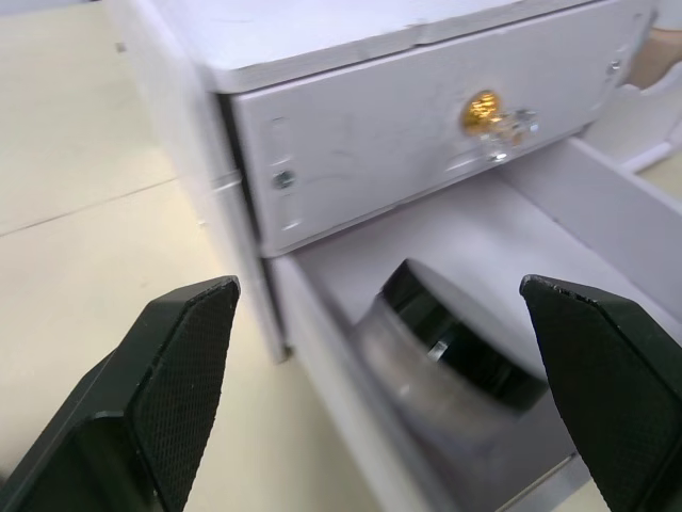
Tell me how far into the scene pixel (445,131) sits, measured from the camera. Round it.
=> ~13 centimeters
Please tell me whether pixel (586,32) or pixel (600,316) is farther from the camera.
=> pixel (586,32)
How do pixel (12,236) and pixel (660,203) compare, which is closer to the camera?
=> pixel (660,203)
